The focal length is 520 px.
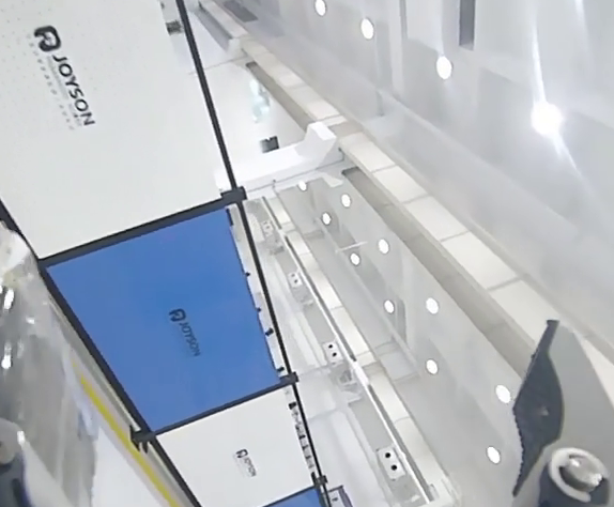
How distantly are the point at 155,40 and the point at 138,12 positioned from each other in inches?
4.52

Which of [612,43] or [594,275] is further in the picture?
[594,275]

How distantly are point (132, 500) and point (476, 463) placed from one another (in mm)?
7606

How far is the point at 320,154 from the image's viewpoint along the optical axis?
10.37 meters

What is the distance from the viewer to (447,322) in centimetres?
994.6

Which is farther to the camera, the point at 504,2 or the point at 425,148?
the point at 425,148

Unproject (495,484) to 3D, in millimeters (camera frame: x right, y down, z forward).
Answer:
(3265, 3974, 8536)

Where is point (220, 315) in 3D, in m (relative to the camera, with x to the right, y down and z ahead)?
(-0.490, 0.354, 2.909)

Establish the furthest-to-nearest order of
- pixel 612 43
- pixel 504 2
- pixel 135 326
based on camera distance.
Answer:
pixel 504 2
pixel 612 43
pixel 135 326

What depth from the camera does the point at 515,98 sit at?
28.835ft

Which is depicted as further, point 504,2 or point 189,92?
point 504,2

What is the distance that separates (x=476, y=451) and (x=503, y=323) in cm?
238.5

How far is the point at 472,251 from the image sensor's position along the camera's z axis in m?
10.10

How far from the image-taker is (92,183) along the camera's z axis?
2271 mm

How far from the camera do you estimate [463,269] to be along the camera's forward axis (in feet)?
32.02

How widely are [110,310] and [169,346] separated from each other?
0.42 metres

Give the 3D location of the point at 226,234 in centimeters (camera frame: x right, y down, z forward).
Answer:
(-41.2, -9.5, 264.5)

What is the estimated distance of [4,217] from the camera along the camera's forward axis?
7.267 ft

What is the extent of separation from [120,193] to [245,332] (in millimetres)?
1144

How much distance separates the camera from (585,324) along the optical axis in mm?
8980

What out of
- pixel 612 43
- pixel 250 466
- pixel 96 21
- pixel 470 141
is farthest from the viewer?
pixel 470 141

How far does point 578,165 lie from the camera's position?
818.0 cm

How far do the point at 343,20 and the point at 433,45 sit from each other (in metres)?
2.81
